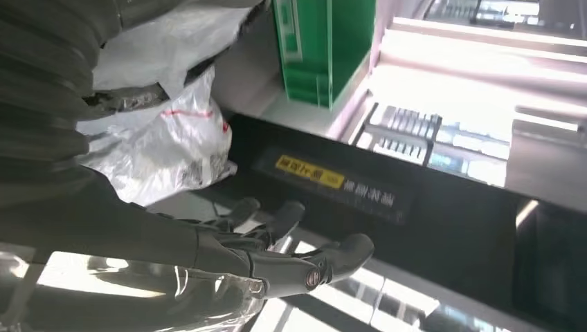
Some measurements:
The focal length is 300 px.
Of the spot at [439, 267] and the spot at [279, 200], the shallower in depth is the spot at [439, 267].
The distance between the lens and the spot at [425, 224] is 31.2 centimeters.
Measured from the camera, the spot at [559, 277] is 26.3 centimeters away.
Taking depth into account, the spot at [425, 224] and the spot at [414, 212] are 1.6 centimeters apart.
Of the spot at [417, 225] and the spot at [234, 120], nearest the camera position is the spot at [417, 225].
The depth of the spot at [414, 212] is 32.3 centimeters.
